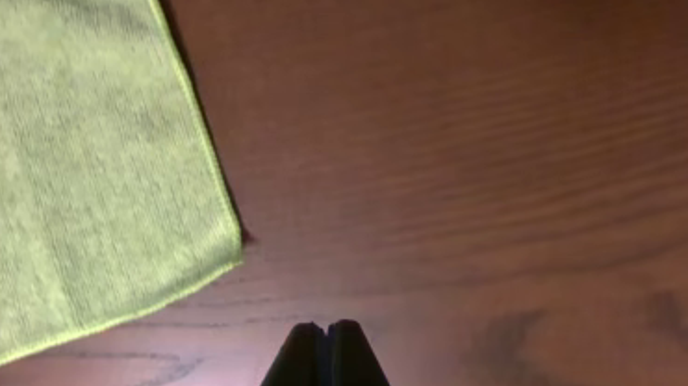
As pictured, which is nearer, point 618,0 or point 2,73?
point 618,0

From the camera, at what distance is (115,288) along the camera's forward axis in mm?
295

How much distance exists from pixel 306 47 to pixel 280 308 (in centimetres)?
12.4

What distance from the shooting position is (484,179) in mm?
279

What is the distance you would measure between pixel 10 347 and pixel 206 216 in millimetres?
122

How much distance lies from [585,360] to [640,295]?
0.04 meters

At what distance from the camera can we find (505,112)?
276mm

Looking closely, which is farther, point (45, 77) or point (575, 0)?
point (45, 77)

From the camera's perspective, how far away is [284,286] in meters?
0.29

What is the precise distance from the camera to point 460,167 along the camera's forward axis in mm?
279

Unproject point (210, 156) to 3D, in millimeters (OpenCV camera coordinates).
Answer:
(-64, -18, 287)

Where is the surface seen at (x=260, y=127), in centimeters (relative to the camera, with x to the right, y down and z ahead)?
(-4.0, -3.2, 28.5)

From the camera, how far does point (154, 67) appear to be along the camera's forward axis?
28.7 cm

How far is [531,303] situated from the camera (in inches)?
11.03

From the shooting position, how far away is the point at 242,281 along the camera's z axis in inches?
11.41

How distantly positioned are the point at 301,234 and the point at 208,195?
0.05 meters

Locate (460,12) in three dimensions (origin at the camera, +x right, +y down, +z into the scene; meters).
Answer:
(0.054, -0.084, 0.275)

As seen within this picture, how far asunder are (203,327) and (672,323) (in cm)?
21.4

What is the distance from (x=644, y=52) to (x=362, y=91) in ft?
0.42

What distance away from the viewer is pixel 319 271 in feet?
0.94

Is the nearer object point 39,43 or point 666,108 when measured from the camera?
point 666,108
